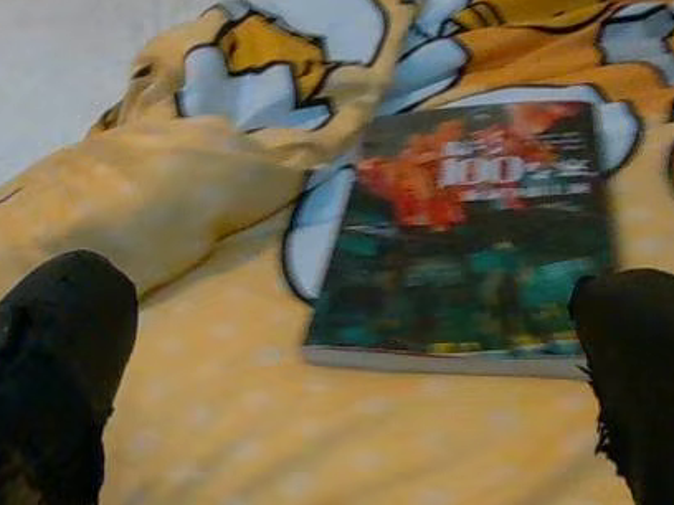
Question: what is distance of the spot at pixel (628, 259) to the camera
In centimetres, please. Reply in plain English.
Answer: About 32.1 cm from the camera.

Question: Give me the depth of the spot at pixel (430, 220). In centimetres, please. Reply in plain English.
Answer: I'd say 35.9 cm.

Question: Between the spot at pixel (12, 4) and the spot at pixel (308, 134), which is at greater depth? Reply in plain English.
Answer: The spot at pixel (12, 4), it's more distant.

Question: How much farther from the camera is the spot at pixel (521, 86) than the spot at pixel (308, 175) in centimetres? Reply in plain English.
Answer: Roughly 8.3 cm farther from the camera.

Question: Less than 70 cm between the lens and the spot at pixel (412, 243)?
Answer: Yes

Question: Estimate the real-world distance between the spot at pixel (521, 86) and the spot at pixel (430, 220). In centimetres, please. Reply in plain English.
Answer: It comes to 17.0 cm.

